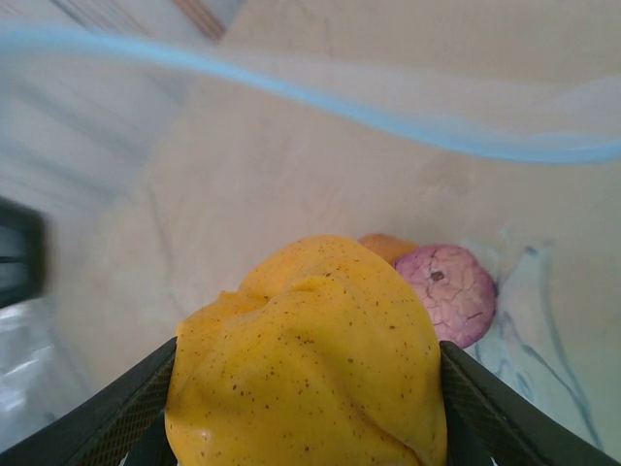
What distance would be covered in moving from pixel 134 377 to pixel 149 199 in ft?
1.523

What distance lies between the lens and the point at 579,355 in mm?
243

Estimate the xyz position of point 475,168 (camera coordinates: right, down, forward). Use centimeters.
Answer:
(13.7, -5.1, 31.2)

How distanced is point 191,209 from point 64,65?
0.792 ft

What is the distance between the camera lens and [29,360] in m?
0.516

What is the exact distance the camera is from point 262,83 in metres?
0.466

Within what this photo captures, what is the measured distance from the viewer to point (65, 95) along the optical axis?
482mm

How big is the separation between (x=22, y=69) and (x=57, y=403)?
0.399 metres

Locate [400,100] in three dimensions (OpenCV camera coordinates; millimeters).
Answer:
(88, -125, 366)

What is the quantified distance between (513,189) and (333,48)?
257 mm

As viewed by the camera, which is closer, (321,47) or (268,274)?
(268,274)

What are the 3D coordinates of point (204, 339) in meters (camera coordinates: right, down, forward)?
(-0.023, 0.024, 0.084)

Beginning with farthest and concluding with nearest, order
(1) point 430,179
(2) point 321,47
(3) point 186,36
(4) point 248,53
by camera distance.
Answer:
(3) point 186,36
(4) point 248,53
(2) point 321,47
(1) point 430,179

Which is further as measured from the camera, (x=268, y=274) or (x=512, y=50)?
(x=512, y=50)

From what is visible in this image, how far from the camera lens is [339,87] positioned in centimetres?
40.7

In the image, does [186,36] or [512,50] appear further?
[186,36]

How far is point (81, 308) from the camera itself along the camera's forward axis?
493mm

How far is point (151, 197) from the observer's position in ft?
1.633

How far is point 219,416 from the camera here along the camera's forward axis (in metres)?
0.071

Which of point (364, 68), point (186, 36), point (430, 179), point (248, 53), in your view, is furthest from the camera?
point (186, 36)

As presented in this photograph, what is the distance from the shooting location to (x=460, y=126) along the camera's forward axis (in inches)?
12.96

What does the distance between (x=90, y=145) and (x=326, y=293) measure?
559mm

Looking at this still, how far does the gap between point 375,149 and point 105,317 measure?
1.225 feet
